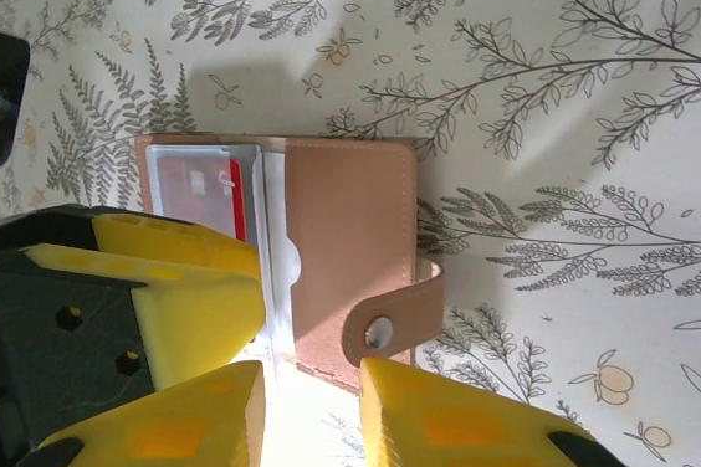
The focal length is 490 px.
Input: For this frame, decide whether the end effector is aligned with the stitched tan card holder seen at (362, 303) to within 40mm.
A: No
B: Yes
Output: B
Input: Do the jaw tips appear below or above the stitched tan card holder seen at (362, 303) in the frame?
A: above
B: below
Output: B
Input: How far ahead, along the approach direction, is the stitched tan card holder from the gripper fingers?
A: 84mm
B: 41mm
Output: B
